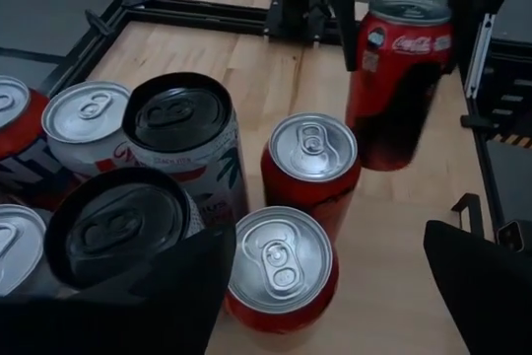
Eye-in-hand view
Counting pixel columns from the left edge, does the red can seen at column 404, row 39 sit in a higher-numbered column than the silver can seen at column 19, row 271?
yes

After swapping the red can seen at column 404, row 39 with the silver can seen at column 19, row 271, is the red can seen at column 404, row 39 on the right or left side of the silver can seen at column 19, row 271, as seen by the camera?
left

